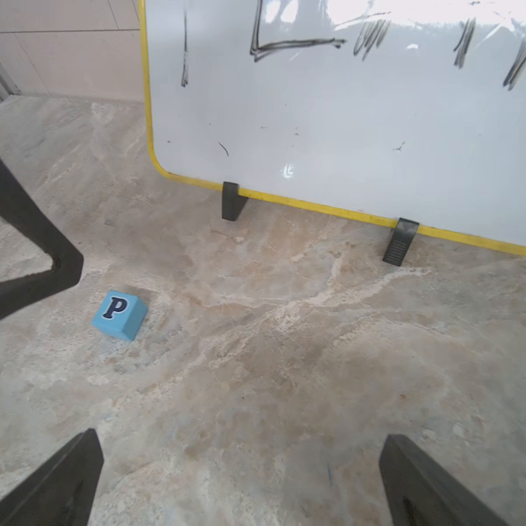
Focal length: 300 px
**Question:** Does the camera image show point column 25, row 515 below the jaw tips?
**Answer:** Yes

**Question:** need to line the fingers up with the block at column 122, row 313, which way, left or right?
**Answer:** Left

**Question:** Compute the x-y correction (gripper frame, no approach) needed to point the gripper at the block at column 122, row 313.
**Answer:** 9.2 centimeters to the left; 3.6 centimeters down

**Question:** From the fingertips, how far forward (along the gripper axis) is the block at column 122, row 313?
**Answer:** 12.6 centimeters

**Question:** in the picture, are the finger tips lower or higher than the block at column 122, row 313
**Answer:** Lower

